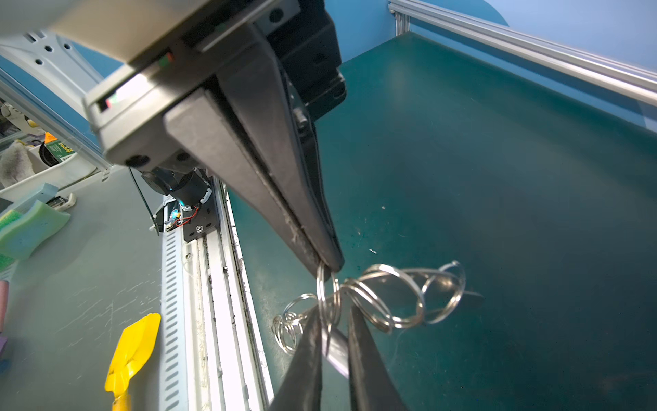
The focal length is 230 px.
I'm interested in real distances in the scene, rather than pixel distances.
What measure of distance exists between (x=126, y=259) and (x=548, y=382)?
0.680 metres

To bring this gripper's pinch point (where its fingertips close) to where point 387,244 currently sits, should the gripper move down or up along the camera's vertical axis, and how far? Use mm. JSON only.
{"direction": "down", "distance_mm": 34}

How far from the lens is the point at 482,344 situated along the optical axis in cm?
27.6

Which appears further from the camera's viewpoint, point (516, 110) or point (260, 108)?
point (516, 110)

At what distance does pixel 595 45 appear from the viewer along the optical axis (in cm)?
41.8

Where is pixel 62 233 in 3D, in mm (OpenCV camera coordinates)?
(-637, 103, 547)

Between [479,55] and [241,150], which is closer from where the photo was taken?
[241,150]

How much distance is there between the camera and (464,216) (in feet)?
1.221

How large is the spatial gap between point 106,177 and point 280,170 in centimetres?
83.1

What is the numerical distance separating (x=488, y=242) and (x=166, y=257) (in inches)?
22.15

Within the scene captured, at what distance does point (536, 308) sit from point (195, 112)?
0.401 metres

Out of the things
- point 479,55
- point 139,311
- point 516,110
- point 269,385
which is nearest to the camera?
point 269,385

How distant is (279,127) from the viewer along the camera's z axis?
8.2cm

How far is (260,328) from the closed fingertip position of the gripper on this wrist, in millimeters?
299

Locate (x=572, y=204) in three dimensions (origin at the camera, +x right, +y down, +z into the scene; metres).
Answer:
(0.367, 0.025, 0.348)

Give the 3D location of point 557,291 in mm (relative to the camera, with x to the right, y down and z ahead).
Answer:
(287, 123, 291)

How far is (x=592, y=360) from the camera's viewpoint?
9.85 inches

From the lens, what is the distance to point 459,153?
44.7 cm

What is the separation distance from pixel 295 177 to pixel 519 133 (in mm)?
535

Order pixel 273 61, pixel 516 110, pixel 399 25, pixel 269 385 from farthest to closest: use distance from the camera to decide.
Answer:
pixel 399 25 → pixel 516 110 → pixel 269 385 → pixel 273 61

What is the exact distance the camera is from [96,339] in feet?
1.243

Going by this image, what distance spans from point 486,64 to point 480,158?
1.052ft

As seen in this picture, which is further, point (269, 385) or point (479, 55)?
point (479, 55)

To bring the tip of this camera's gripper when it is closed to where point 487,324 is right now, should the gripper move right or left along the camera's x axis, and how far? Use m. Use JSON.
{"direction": "right", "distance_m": 0.196}

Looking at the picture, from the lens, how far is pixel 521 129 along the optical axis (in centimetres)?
45.0

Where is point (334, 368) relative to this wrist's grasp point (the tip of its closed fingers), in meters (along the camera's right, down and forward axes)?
(0.006, 0.163, 0.196)

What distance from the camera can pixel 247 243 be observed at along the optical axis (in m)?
0.428
